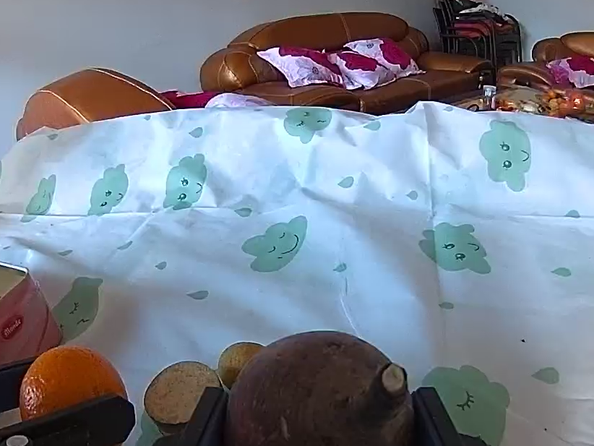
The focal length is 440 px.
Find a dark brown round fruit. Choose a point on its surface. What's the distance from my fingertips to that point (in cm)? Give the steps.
Where the fingertips would meet: at (320, 405), depth ≈ 12.9 cm
Dark brown round fruit: at (317, 436), depth ≈ 9.0 cm
Ahead = object depth - fingertip depth = 9.0 - 12.9 = -3.9 cm
Right of the fingertips ≈ -0.1 cm
Down from the fingertips ≈ -0.4 cm
Straight-line distance = √(ahead² + right² + down²) = √((-3.9)² + (-0.1)² + (-0.4)²) = 3.9 cm
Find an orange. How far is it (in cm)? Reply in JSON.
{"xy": [64, 377], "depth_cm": 13.5}
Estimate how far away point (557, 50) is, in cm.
295.4
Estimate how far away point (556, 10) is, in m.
3.055
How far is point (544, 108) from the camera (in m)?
1.722
